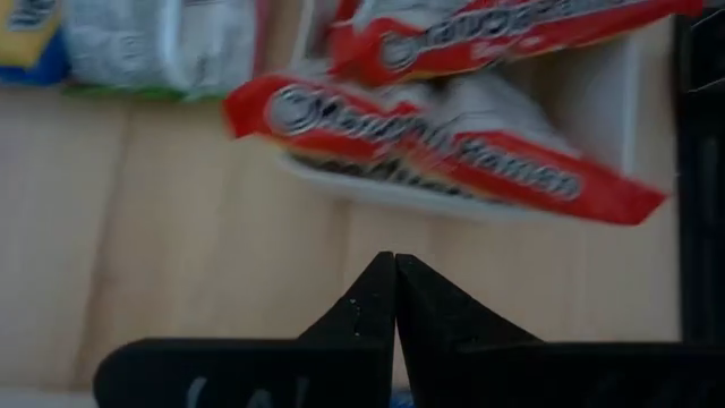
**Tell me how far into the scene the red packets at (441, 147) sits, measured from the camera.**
0.133 m.

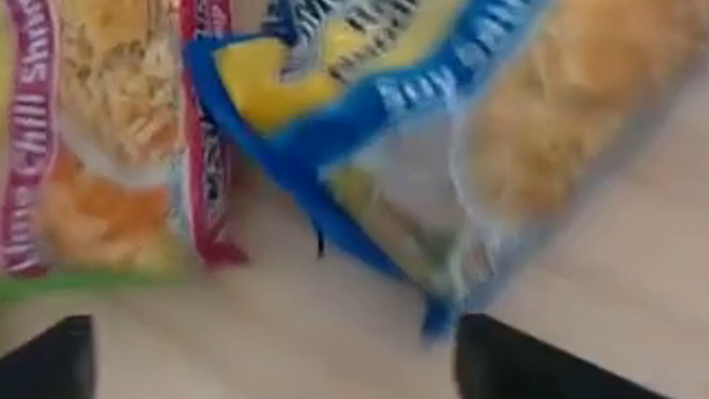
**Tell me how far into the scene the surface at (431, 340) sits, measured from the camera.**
0.223 m.

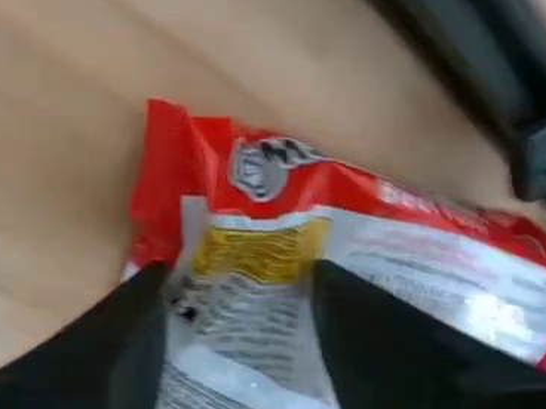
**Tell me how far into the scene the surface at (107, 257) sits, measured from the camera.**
0.131 m.

